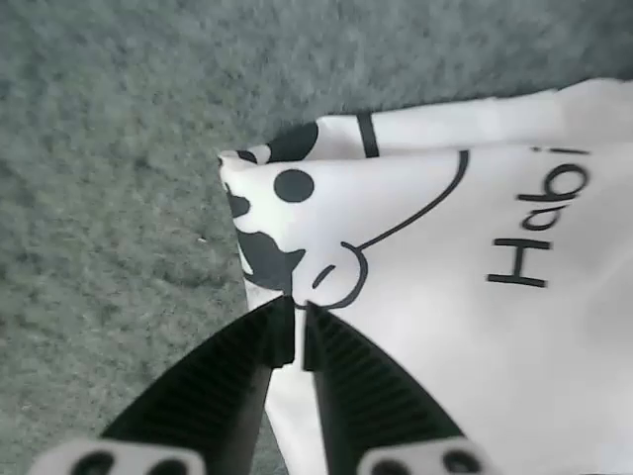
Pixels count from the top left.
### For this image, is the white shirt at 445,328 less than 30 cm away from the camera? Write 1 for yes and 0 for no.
1

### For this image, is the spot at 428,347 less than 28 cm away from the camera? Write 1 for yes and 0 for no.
1

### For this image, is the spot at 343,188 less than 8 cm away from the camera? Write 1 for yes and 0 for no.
0

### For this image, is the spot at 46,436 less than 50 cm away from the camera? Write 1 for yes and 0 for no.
1

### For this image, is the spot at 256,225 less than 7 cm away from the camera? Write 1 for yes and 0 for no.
0

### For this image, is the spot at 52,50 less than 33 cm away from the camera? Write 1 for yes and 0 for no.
1

